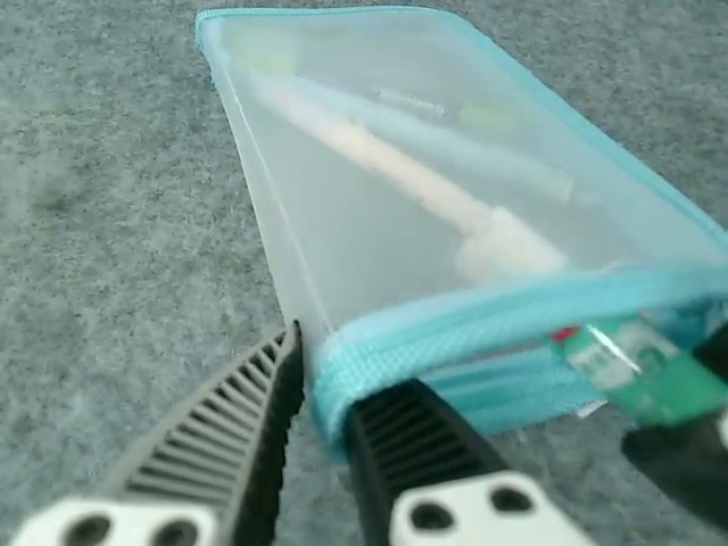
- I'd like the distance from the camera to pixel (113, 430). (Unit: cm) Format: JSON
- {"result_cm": 16.9}
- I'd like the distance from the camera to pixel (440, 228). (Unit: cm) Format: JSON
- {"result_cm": 19.0}
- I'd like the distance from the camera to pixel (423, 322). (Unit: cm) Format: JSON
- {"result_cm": 11.3}
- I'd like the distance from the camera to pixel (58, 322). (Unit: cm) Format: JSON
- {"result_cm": 18.1}
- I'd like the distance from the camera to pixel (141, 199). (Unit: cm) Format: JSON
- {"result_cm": 20.0}
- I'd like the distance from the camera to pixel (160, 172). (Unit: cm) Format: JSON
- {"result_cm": 20.5}
